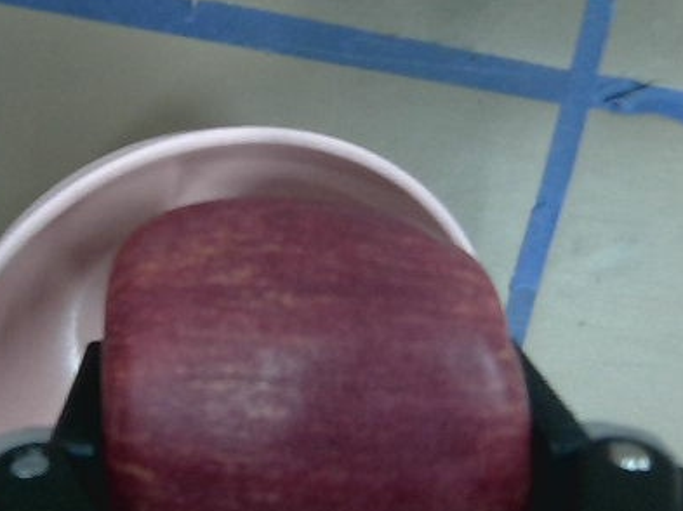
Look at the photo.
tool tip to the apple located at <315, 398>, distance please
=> Around 4.1 cm, I'd say.
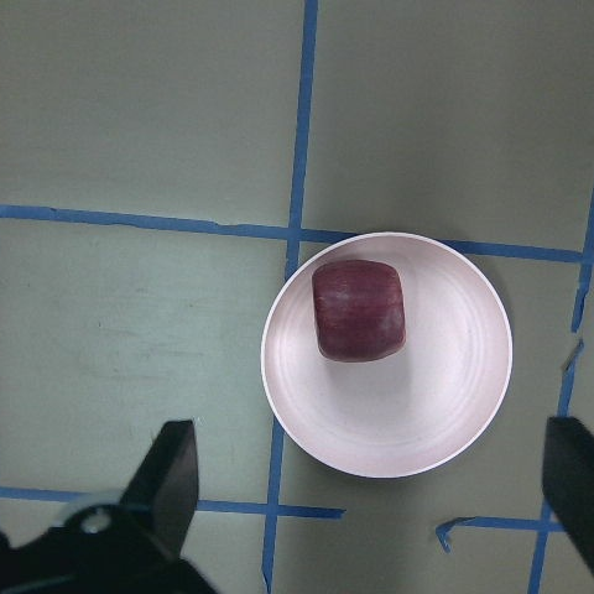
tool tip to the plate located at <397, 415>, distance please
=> Around 32.6 cm, I'd say.
